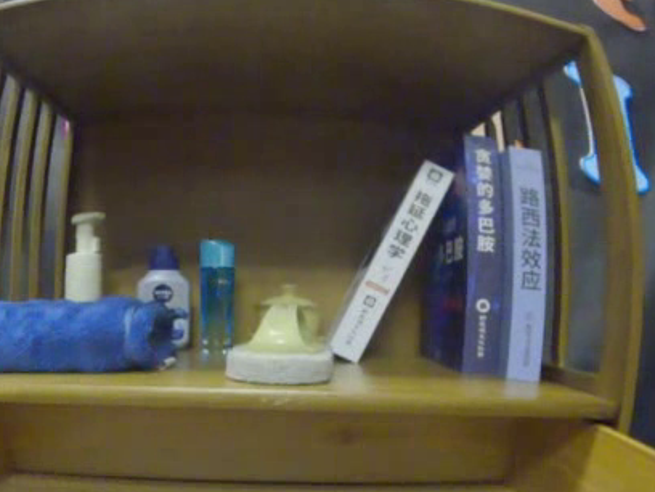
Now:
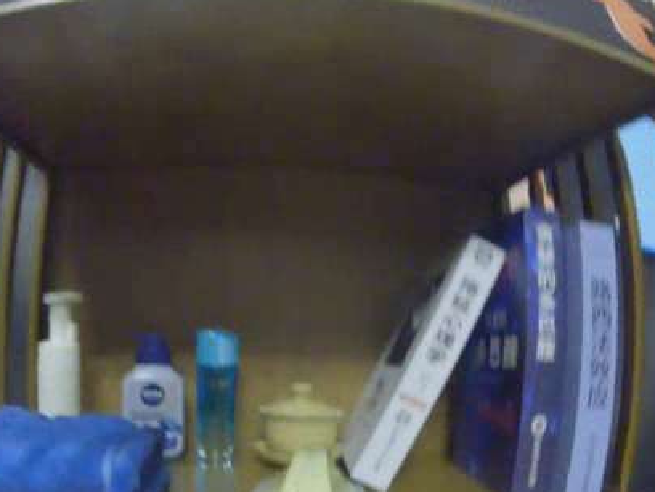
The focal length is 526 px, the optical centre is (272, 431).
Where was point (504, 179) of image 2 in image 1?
[466, 123]
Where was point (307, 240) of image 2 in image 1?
[295, 172]
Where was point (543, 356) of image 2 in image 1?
[483, 249]
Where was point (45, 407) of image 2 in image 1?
[73, 299]
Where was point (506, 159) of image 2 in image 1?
[464, 105]
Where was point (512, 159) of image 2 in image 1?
[470, 106]
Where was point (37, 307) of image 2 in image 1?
[66, 228]
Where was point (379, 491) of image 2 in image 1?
[352, 361]
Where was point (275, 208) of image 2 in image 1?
[268, 147]
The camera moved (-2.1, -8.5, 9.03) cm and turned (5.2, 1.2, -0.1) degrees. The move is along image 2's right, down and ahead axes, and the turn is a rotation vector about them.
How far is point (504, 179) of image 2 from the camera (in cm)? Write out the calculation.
Same point in image 1: (466, 123)
Lens distortion: too large to triangulate
Depth by eye ≈ 48.8 cm
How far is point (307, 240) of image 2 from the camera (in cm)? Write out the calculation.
Same point in image 1: (295, 172)
Lens distortion: too large to triangulate
Depth by eye ≈ 55.1 cm
